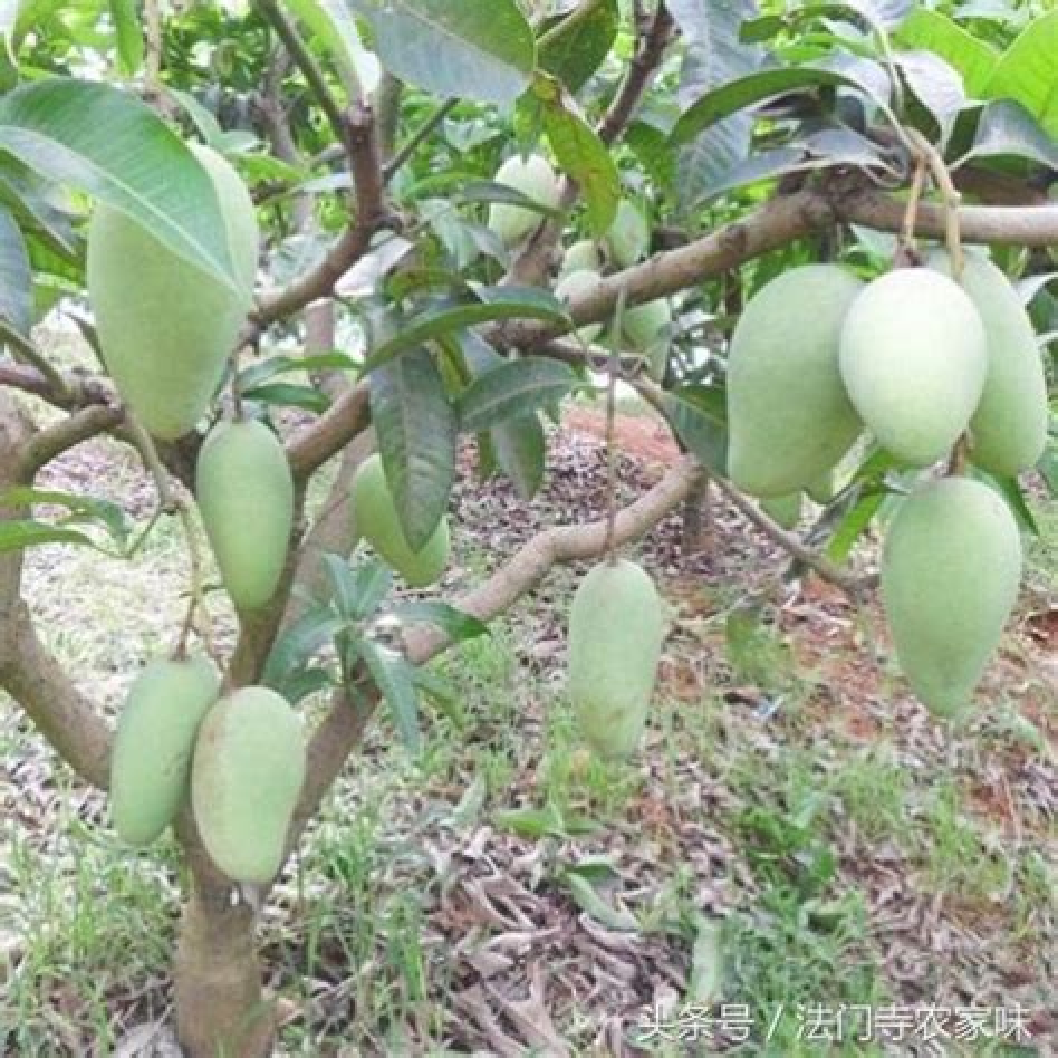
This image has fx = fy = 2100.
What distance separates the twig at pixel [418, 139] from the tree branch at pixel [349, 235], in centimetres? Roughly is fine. Roughly 10 cm.
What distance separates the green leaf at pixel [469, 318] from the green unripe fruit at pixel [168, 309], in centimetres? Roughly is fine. Roughly 28 cm.
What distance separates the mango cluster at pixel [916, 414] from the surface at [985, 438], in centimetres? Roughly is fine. Roughly 12 cm.
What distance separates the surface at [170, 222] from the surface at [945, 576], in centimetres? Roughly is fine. Roughly 46 cm.
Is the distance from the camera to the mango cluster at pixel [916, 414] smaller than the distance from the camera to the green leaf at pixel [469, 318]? Yes.
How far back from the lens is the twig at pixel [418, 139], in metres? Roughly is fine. Roughly 1.31 m.
